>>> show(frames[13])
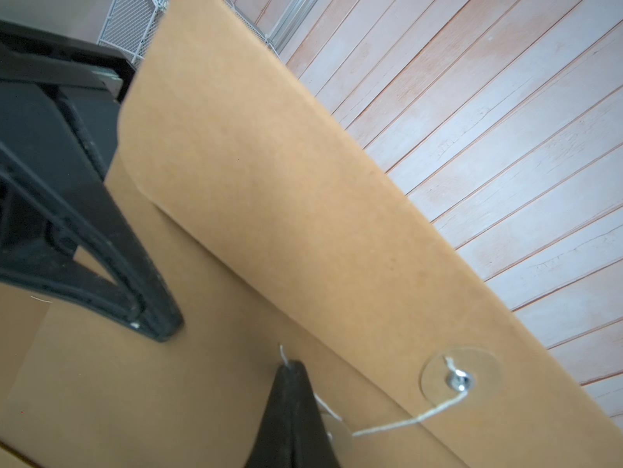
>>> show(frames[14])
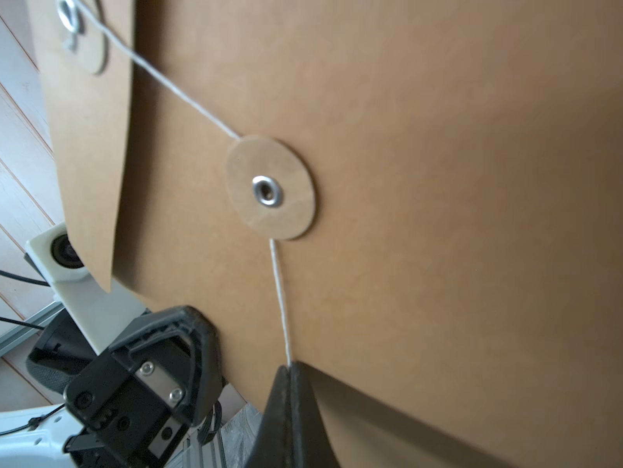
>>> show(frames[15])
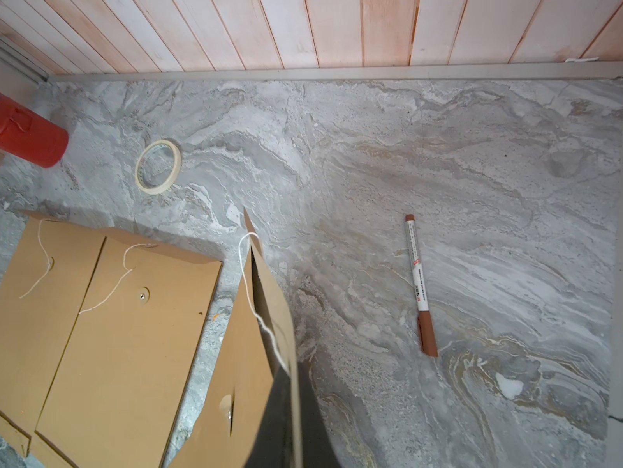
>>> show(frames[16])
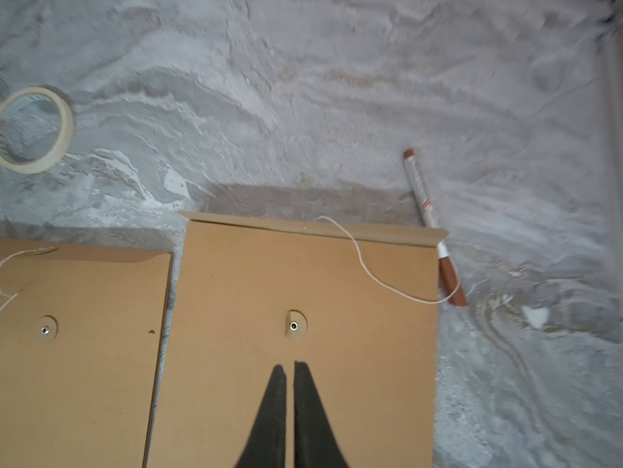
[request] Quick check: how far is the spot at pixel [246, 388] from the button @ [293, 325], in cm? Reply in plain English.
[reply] From the spot at pixel [246, 388] to the button @ [293, 325] it is 6.6 centimetres.
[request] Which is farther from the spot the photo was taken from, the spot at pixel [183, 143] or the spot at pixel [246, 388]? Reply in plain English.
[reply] Of the spot at pixel [183, 143] and the spot at pixel [246, 388], the more distant from the viewpoint is the spot at pixel [183, 143].
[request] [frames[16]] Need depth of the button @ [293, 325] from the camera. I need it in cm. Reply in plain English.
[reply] The range from the camera to the button @ [293, 325] is 24.3 centimetres.
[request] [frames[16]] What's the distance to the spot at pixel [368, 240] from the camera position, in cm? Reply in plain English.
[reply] The picture puts the spot at pixel [368, 240] at a depth of 25.3 centimetres.
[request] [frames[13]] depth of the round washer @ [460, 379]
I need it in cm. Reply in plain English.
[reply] Relative to the camera, the round washer @ [460, 379] sits at a depth of 9.1 centimetres.
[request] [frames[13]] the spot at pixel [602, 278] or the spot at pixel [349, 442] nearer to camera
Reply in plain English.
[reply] Of the spot at pixel [602, 278] and the spot at pixel [349, 442], the camera is closer to the spot at pixel [349, 442].
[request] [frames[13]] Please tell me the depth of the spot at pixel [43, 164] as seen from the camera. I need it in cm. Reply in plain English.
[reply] Seen from the camera, the spot at pixel [43, 164] lies at a depth of 6.5 centimetres.
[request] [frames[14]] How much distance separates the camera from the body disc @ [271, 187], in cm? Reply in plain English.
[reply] The distance from the camera to the body disc @ [271, 187] is 6.1 centimetres.
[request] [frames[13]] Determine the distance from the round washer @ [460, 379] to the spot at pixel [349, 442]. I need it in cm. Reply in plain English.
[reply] The real-world distance between the round washer @ [460, 379] and the spot at pixel [349, 442] is approximately 4.9 centimetres.
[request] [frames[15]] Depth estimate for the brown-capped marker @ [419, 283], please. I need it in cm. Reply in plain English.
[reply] The brown-capped marker @ [419, 283] is at a depth of 29.0 centimetres.
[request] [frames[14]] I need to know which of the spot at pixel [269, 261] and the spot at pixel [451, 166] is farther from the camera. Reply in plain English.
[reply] Out of the spot at pixel [269, 261] and the spot at pixel [451, 166], the one further from the camera is the spot at pixel [269, 261].
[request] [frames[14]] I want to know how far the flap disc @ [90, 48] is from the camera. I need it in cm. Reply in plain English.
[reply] The distance between the camera and the flap disc @ [90, 48] comes out to 6.2 centimetres.
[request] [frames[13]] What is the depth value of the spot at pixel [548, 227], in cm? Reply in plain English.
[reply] The spot at pixel [548, 227] has a depth from the camera of 51.4 centimetres.
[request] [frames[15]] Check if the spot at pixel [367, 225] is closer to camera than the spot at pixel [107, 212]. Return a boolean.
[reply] True
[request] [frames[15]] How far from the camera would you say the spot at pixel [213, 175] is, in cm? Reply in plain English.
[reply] The depth of the spot at pixel [213, 175] is 40.7 centimetres.
